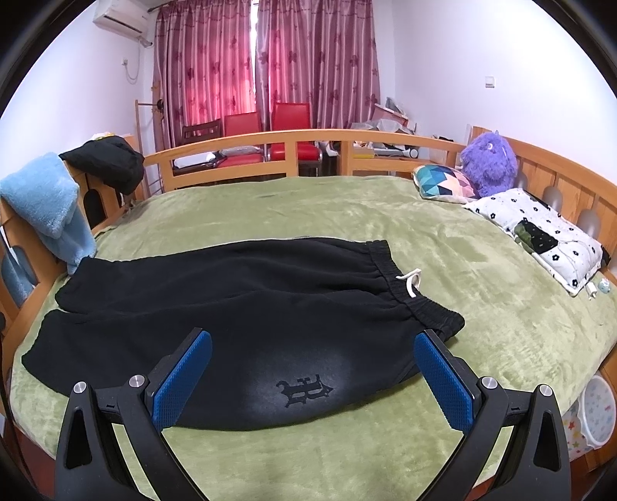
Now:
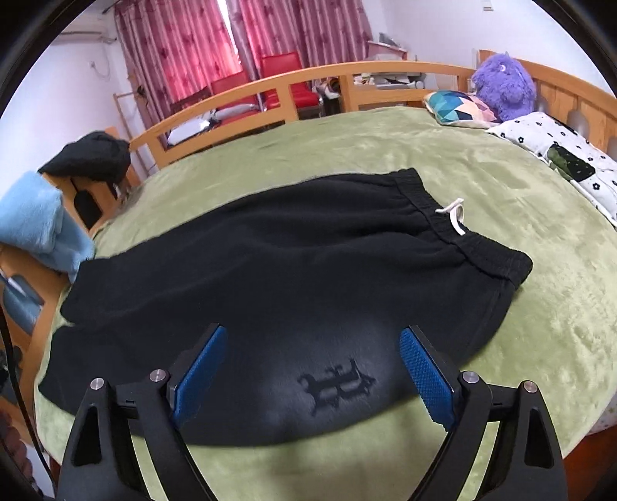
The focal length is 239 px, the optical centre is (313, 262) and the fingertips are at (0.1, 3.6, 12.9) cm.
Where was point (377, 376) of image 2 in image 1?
[335, 387]
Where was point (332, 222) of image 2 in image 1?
[314, 276]
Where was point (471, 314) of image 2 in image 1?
[409, 353]
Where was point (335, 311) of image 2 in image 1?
[309, 341]
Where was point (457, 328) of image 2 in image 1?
[396, 361]
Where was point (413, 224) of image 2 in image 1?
[376, 286]
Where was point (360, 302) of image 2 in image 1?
[328, 337]
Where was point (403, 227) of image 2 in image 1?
[368, 288]
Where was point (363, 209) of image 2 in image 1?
[340, 270]
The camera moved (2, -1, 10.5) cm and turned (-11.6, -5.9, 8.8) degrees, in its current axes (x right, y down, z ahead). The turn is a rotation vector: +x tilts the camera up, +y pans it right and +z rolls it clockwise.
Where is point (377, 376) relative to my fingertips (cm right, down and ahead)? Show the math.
In image 1: (335, 387)
Lens distortion: too large to triangulate
Estimated depth ≈ 20.0 cm
Right of the camera ≈ 6.0 cm
Down from the camera ≈ 10.6 cm
From the fingertips = (right, down, depth) − fingertips = (6.0, 10.6, 20.0) − (0.1, 3.6, 12.9) = (5.9, 7.0, 7.1) cm
Between the fingers? no
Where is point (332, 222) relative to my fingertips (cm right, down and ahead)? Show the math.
In image 1: (314, 276)
Lens distortion: small
Corrected for the turn = (314, 276) rotated by (11.6, 5.9, -8.8) degrees = (337, 225)
Parallax in x = 337 − 332 = 5 px, too small to triangulate
Estimated depth ≈ 34.4 cm
Right of the camera = (x − centre x) × depth / focal length = (332 − 313) × 34.4 / 239 = 2.7 cm
Down from the camera = (y − centre y) × depth / focal length = (222 − 262) × 34.4 / 239 = -5.8 cm
From the fingertips = (right, down, depth) − fingertips = (2.7, -5.8, 34.4) − (0.1, 3.6, 12.9) = (2.6, -9.4, 21.5) cm
Between the fingers? no
